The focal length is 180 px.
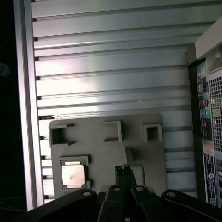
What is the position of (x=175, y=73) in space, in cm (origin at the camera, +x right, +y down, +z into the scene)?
(12.4, -7.3, 35.2)

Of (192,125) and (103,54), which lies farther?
(103,54)

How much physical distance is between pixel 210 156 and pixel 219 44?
7.75 inches

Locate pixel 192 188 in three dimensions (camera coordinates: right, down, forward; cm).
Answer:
(15.6, 14.9, 34.5)

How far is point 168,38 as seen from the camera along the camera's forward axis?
353 millimetres

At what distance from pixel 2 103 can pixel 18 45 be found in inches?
39.88

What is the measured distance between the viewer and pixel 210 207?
0.089 meters

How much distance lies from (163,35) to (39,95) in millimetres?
273

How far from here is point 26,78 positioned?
0.372 meters

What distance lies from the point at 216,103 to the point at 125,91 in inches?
6.28

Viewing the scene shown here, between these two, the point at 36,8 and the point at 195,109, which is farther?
the point at 36,8

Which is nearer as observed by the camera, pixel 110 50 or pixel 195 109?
pixel 195 109

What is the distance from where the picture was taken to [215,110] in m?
0.277

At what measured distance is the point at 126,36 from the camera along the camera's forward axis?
1.180 ft

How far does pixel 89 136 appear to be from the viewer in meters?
0.354

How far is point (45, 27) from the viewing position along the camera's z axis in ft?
1.220

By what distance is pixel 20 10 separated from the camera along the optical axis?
37.5 centimetres
